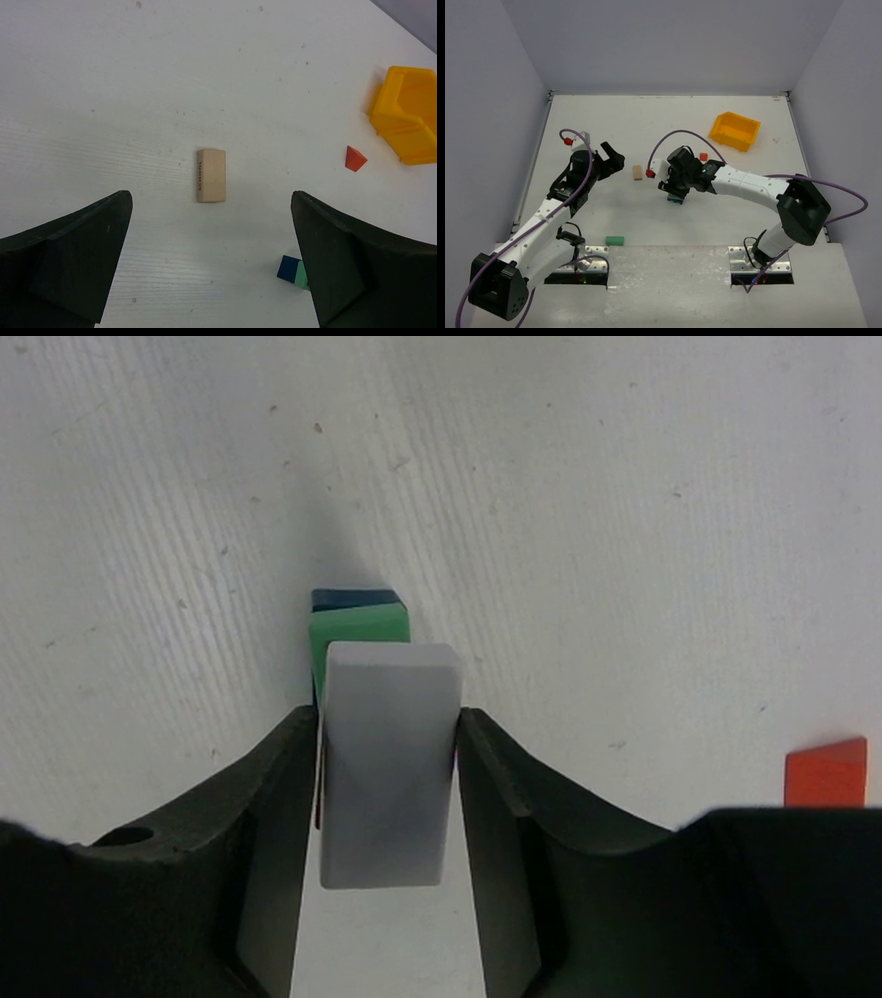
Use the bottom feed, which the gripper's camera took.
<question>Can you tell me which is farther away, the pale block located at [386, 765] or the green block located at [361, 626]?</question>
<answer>I think the green block.</answer>
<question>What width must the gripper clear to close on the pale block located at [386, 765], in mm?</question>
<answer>29 mm wide.</answer>
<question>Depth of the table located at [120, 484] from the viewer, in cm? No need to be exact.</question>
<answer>The camera is 20 cm from the table located at [120, 484].</answer>
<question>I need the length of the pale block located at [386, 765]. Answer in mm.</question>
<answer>58 mm.</answer>
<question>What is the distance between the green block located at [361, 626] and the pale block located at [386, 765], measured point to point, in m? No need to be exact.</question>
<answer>roughly 0.05 m</answer>
